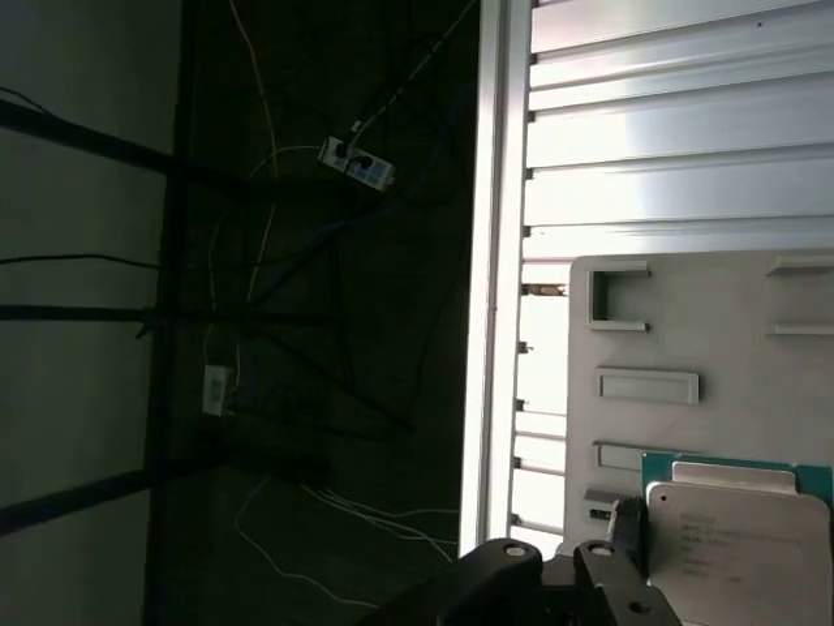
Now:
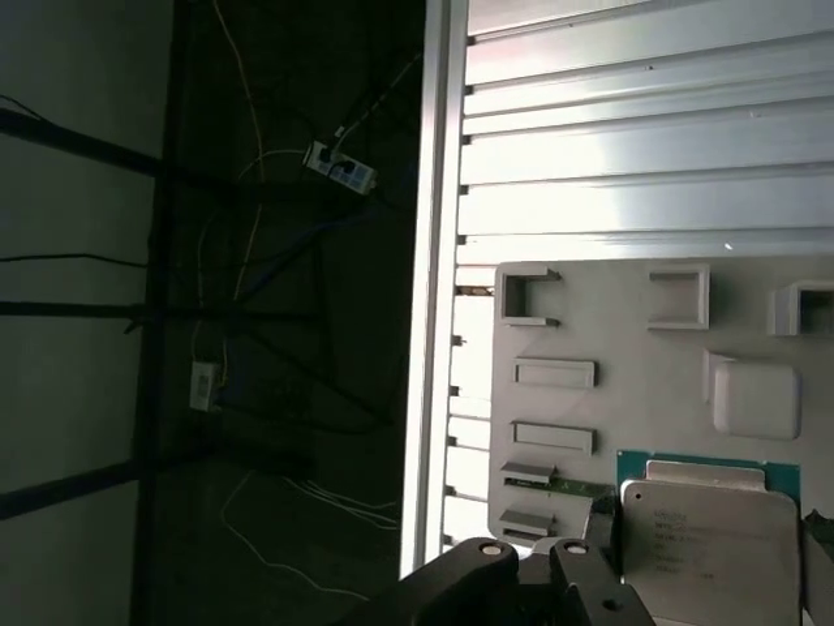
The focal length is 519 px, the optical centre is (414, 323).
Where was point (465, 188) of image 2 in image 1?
[531, 172]
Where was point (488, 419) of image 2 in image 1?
[562, 438]
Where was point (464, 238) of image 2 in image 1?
[529, 229]
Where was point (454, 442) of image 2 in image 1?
[519, 464]
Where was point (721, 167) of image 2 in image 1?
out of view
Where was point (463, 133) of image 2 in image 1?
[528, 109]
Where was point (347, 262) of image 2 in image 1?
[364, 262]
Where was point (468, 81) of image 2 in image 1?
[534, 48]
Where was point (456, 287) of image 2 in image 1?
[522, 286]
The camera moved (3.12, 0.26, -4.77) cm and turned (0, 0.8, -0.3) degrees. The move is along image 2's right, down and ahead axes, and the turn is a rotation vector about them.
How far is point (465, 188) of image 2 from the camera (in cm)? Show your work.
In image 1: (531, 172)
Lens distortion: small
With the camera's turn undone = (531, 172) rotated by (0, -0.8, 0.3) degrees = (524, 173)
Shift in x = 524 − 465 = 59 px
Pixels from centre = 524 − 414 = 110 px
Depth = (focal length × move right − pixels from centre × move ahead) / shift = (519 × 3.12 − 110 × (-4.77)) / 59 = (1619.28 − (-524.7)) / 59 = 2143.98 / 59 = 36.3 cm
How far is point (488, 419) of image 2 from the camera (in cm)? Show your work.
In image 1: (562, 438)
Lens distortion: small
With the camera's turn undone = (562, 438) rotated by (0, -0.8, 0.3) degrees = (554, 438)
Shift in x = 554 − 488 = 66 px
Pixels from centre = 554 − 414 = 140 px
Depth = (focal length × move right − pixels from centre × move ahead) / shift = (519 × 3.12 − 140 × (-4.77)) / 66 = (1619.28 − (-667.8)) / 66 = 2287.08 / 66 = 34.7 cm
